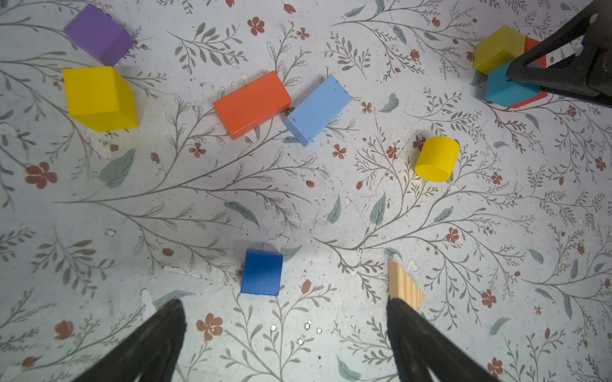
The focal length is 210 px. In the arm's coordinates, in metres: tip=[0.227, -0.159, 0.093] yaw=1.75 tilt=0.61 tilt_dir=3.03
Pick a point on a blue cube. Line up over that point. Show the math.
Blue cube: at (262, 272)
Going straight down, the gripper lands at: (267, 270)
Gap right in the image ≈ -0.003 m
Gap up in the image ≈ -0.001 m
Image right, in the arm's axes = (cos(yaw), sin(yaw)) = (cos(1.75), sin(1.75)) = (-0.178, 0.984)
Image up, in the arm's axes = (-sin(yaw), cos(yaw)) = (-0.984, -0.178)
Move = gap right × image right + gap up × image up = -0.003 × (-0.178, 0.984) + (-0.001) × (-0.984, -0.178) = (0.002, -0.003) m
Goal = tip + move = (0.227, -0.159) + (0.002, -0.003) = (0.229, -0.162) m
Length of the move = √(0.002² + (-0.003)²) = 0.004 m
Already lined up (within 0.02 m)? 0.004 < 0.02, so yes
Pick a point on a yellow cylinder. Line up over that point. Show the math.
Yellow cylinder: at (436, 161)
Going straight down, the gripper lands at: (267, 270)
Gap right in the image ≈ 0.156 m
Gap up in the image ≈ 0.086 m
Image right, in the arm's axes = (cos(yaw), sin(yaw)) = (cos(1.75), sin(1.75)) = (-0.178, 0.984)
Image up, in the arm's axes = (-sin(yaw), cos(yaw)) = (-0.984, -0.178)
Move = gap right × image right + gap up × image up = 0.156 × (-0.178, 0.984) + 0.086 × (-0.984, -0.178) = (-0.112, 0.138) m
Goal = tip + move = (0.227, -0.159) + (-0.112, 0.138) = (0.115, -0.021) m
Length of the move = √((-0.112)² + 0.138²) = 0.178 m
Already lined up (within 0.02 m)? 0.178 ≥ 0.02, so no
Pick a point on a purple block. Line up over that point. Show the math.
Purple block: at (92, 29)
Going straight down, the gripper lands at: (267, 270)
Gap right in the image ≈ -0.132 m
Gap up in the image ≈ 0.171 m
Image right, in the arm's axes = (cos(yaw), sin(yaw)) = (cos(1.75), sin(1.75)) = (-0.178, 0.984)
Image up, in the arm's axes = (-sin(yaw), cos(yaw)) = (-0.984, -0.178)
Move = gap right × image right + gap up × image up = -0.132 × (-0.178, 0.984) + 0.171 × (-0.984, -0.178) = (-0.145, -0.160) m
Goal = tip + move = (0.227, -0.159) + (-0.145, -0.160) = (0.082, -0.319) m
Length of the move = √((-0.145)² + (-0.160)²) = 0.216 m
Already lined up (within 0.02 m)? 0.216 ≥ 0.02, so no
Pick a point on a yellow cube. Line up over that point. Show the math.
Yellow cube: at (98, 92)
Going straight down, the gripper lands at: (267, 270)
Gap right in the image ≈ -0.115 m
Gap up in the image ≈ 0.117 m
Image right, in the arm's axes = (cos(yaw), sin(yaw)) = (cos(1.75), sin(1.75)) = (-0.178, 0.984)
Image up, in the arm's axes = (-sin(yaw), cos(yaw)) = (-0.984, -0.178)
Move = gap right × image right + gap up × image up = -0.115 × (-0.178, 0.984) + 0.117 × (-0.984, -0.178) = (-0.095, -0.134) m
Goal = tip + move = (0.227, -0.159) + (-0.095, -0.134) = (0.132, -0.293) m
Length of the move = √((-0.095)² + (-0.134)²) = 0.164 m
Already lined up (within 0.02 m)? 0.164 ≥ 0.02, so no
